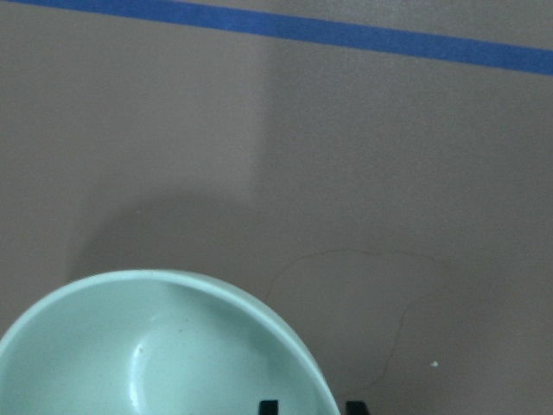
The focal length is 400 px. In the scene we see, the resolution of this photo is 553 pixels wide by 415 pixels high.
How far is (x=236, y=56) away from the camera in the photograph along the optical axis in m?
0.181

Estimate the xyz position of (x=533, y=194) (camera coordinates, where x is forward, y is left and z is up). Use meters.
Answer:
(0.169, -0.109, 0.005)

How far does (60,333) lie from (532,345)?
0.195 metres

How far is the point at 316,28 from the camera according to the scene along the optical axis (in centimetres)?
17.6

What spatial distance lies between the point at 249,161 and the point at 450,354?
12.4 centimetres

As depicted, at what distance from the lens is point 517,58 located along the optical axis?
16.7cm

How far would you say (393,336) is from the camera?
0.179 m

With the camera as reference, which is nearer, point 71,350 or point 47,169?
point 71,350

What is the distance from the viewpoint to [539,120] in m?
0.167

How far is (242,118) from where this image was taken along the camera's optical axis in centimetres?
18.2

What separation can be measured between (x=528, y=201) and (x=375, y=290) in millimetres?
75

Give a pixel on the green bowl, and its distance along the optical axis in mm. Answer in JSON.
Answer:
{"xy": [164, 346], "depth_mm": 185}

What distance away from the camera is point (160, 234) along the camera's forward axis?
19.0 cm

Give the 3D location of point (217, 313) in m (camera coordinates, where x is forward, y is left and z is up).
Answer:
(0.180, 0.027, -0.048)

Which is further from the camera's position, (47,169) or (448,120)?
(47,169)

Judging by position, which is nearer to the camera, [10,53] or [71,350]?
[71,350]

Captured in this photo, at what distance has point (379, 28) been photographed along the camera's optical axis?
173 mm

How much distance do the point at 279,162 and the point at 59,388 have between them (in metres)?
0.133
